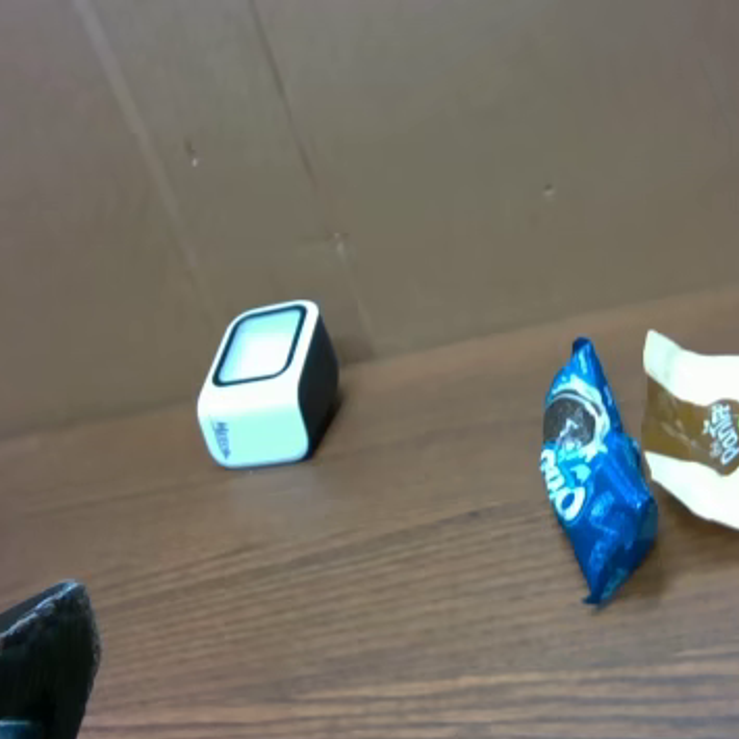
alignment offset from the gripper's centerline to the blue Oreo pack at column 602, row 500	right by 87mm, down by 119mm
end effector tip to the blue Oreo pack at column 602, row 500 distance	247mm
